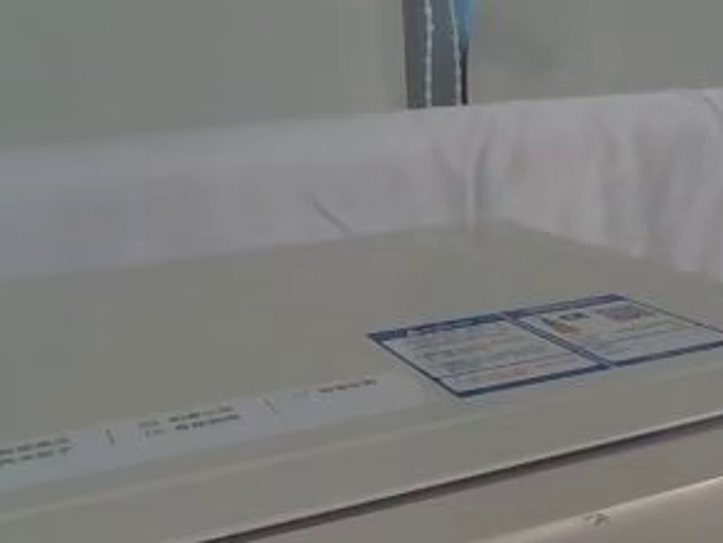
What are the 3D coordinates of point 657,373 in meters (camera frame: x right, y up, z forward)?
(0.077, -0.027, 0.248)

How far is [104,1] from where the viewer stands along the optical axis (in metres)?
0.709

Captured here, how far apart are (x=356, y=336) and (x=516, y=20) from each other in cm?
59.5

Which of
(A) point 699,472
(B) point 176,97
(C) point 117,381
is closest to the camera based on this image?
(A) point 699,472

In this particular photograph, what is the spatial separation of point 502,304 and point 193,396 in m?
0.118

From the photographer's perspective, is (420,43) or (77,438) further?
(420,43)

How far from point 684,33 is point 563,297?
25.58 inches

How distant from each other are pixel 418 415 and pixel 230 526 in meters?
0.061

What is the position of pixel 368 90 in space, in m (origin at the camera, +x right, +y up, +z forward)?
(0.007, 0.143, 0.783)

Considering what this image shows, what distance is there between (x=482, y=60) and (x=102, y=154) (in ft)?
1.393

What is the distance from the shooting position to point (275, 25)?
751 millimetres

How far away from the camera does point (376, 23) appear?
30.60 inches

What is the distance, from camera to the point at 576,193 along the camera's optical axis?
0.578 meters

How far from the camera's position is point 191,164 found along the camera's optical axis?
49.6cm

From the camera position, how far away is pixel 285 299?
1.141 ft

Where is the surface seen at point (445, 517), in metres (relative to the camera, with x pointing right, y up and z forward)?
(0.016, -0.047, 0.183)

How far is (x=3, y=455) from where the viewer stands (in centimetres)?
22.3

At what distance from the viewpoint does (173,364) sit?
0.282m

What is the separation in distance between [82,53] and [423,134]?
295 millimetres

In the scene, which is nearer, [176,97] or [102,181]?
[102,181]

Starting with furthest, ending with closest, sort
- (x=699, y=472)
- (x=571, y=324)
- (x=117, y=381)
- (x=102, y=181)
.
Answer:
1. (x=102, y=181)
2. (x=571, y=324)
3. (x=117, y=381)
4. (x=699, y=472)

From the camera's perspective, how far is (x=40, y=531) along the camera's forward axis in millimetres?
187

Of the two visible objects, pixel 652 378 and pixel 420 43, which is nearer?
pixel 652 378
